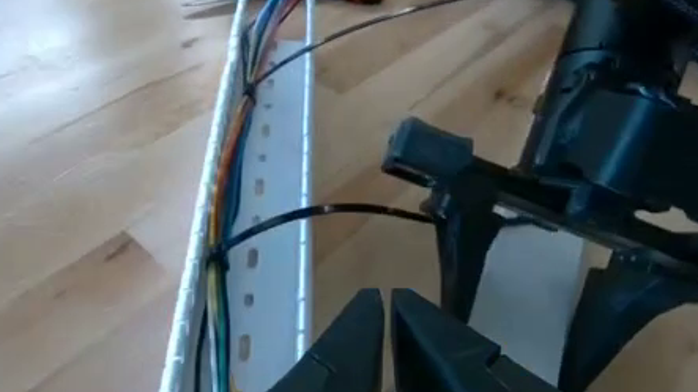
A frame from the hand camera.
1. Tell me by how much the surface at 407,202 is farther from the camera than the surface at 284,288.
58 mm
2. Please identify which of the surface at 11,320 and the surface at 684,133 is nearest the camera.
the surface at 684,133
3. Would the surface at 240,249 be farther from the viewpoint than the surface at 459,208?
yep
4. How far is it from the surface at 240,249 over to the surface at 232,372?
69 mm
